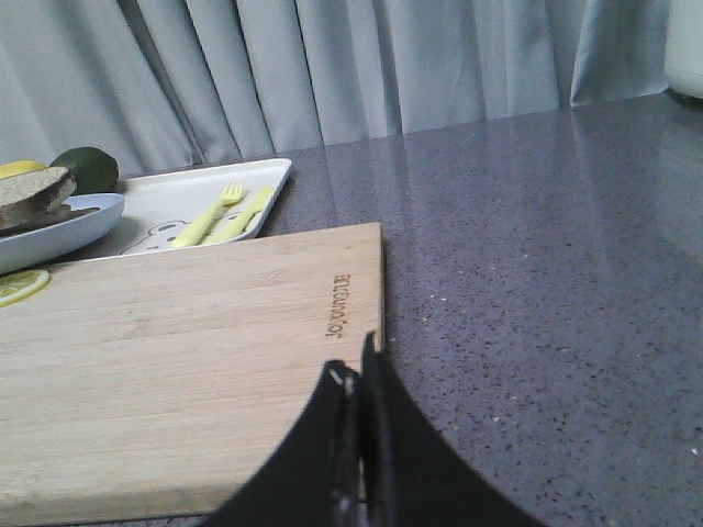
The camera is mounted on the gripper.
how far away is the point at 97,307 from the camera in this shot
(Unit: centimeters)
35.4 cm, roughly.
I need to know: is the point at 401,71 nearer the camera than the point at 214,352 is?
No
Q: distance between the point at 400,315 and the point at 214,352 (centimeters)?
Just about 10.6 cm.
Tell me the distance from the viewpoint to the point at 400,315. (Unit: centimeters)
About 31.5 cm from the camera.
